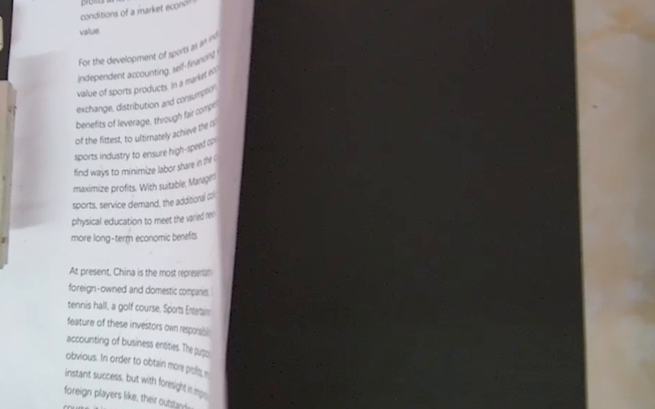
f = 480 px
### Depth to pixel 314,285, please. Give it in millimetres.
Approx. 177 mm

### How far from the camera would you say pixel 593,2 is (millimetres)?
Approx. 195 mm

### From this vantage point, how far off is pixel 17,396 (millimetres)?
Approx. 166 mm

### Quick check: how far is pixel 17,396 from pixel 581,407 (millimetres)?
Approx. 201 mm

